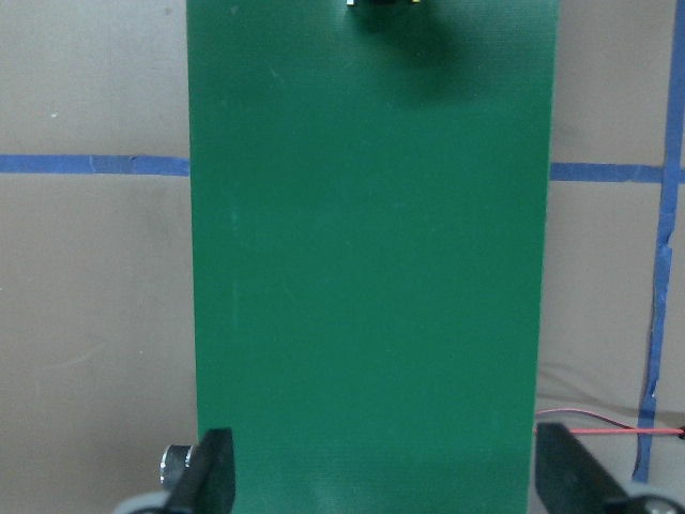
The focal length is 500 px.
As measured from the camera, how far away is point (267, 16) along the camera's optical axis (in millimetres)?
197

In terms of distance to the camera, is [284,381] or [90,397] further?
[90,397]

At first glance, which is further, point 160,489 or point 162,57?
point 160,489

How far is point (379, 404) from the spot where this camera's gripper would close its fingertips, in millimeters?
60

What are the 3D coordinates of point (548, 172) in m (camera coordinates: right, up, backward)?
(0.085, 0.035, -0.207)

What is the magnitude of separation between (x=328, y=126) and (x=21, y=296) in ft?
0.687

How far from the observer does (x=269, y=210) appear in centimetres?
20.8

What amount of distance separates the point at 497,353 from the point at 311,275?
0.287 feet

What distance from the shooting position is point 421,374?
0.218 meters

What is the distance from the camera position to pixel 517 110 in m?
0.204

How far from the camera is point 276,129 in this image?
20.3 centimetres

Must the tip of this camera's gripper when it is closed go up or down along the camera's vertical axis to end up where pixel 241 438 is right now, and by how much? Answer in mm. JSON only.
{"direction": "down", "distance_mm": 23}

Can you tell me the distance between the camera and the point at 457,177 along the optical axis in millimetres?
207

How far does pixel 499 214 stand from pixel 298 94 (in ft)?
0.318

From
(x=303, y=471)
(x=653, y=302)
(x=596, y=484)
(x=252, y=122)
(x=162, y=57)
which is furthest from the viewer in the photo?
(x=653, y=302)

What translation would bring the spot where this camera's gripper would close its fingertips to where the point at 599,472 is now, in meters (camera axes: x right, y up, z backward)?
(0.048, 0.008, 0.045)

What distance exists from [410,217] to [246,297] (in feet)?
0.253

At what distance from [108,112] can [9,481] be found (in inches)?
9.02

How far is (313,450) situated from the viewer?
222mm

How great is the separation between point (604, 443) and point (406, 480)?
0.150 m

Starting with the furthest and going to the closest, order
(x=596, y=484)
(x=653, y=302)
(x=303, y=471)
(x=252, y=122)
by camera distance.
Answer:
(x=653, y=302) → (x=303, y=471) → (x=252, y=122) → (x=596, y=484)

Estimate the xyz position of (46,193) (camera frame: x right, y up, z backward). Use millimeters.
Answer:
(-166, 36, -277)

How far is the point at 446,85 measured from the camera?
0.203 m

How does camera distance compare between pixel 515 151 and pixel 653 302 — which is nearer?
pixel 515 151

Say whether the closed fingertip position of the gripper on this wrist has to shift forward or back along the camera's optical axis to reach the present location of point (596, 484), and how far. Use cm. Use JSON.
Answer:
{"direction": "back", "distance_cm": 4.9}

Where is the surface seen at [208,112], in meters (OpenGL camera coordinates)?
(-0.055, 0.058, -0.201)

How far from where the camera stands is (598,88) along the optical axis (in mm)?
273
